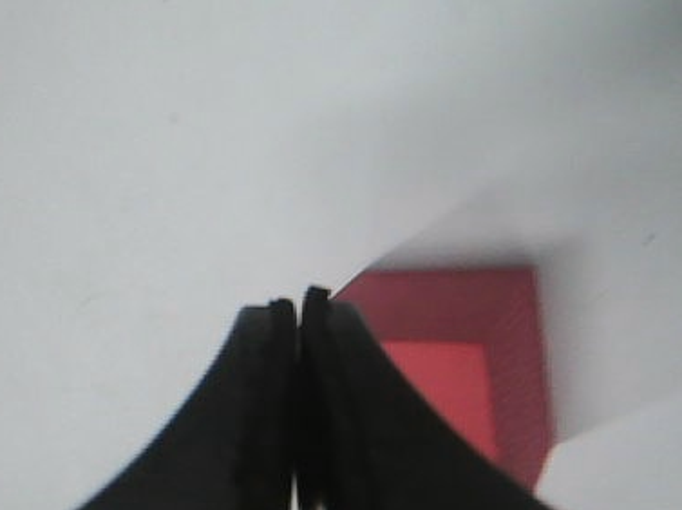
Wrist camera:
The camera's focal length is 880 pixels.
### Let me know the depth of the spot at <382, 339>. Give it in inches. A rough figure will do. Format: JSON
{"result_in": 10}

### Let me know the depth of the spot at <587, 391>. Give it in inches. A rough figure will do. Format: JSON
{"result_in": 11}

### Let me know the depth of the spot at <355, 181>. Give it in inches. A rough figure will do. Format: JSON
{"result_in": 12}

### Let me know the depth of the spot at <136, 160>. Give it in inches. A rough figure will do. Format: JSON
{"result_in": 14}

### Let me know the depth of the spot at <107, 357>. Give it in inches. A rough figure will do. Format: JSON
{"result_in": 15}

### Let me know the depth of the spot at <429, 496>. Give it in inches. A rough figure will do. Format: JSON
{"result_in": 3}

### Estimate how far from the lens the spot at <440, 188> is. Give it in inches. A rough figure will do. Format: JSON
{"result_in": 11}

